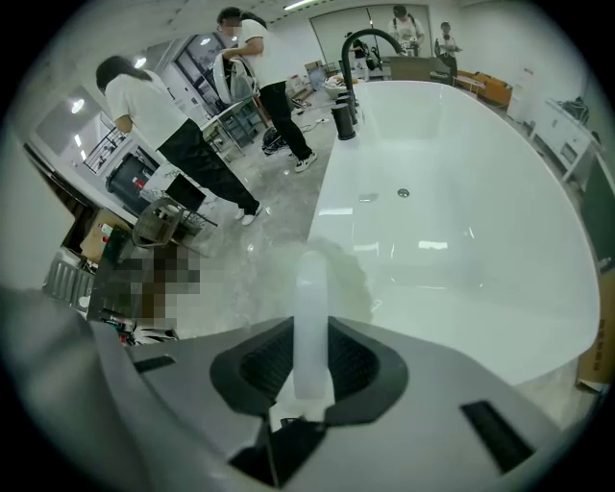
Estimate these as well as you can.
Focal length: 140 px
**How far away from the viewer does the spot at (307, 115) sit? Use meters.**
2.06 m

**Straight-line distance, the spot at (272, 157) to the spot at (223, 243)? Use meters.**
1.24 m

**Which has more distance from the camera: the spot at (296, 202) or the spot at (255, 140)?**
the spot at (255, 140)

